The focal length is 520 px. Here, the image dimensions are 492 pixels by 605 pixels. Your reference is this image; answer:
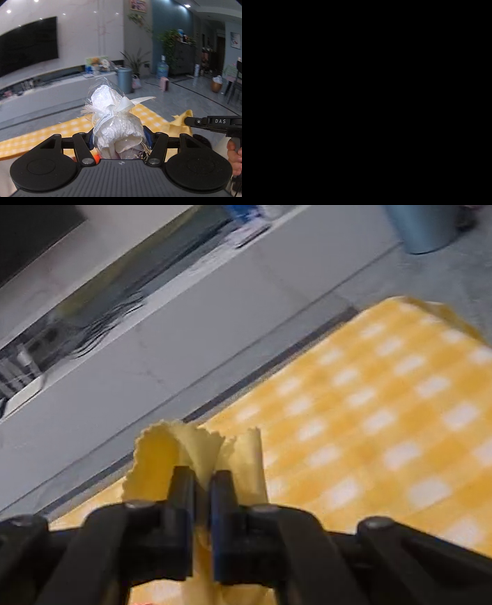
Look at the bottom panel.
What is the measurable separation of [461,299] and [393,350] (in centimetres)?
85.5

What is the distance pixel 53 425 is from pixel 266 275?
94.1 cm

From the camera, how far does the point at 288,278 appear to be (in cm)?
173.0

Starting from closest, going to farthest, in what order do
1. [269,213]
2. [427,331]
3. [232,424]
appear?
1. [427,331]
2. [232,424]
3. [269,213]

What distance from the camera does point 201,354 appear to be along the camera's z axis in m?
1.803

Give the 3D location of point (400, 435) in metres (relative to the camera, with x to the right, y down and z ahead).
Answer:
(0.135, 0.028, 0.441)

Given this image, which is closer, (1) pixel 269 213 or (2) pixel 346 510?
(2) pixel 346 510

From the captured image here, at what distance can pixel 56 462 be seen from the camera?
1897 millimetres

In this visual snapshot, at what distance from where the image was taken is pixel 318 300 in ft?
5.807

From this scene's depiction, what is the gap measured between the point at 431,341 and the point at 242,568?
1.552ft

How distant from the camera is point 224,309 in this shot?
1.744 metres

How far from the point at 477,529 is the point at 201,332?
1512 mm

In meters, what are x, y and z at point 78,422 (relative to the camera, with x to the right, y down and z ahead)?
(-0.610, 0.068, 1.840)

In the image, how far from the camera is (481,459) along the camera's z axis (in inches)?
14.49

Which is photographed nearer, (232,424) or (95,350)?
(232,424)

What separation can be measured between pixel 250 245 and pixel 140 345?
506 millimetres

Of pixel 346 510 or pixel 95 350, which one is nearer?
pixel 346 510

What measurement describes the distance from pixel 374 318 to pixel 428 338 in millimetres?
110

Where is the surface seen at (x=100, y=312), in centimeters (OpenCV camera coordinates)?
(-56.1, -35.4, 193.4)

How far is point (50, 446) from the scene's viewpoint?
73.43 inches

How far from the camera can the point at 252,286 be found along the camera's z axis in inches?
67.97

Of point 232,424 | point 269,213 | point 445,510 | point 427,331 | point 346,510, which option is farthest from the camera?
point 269,213

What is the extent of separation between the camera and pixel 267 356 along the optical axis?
1671 millimetres
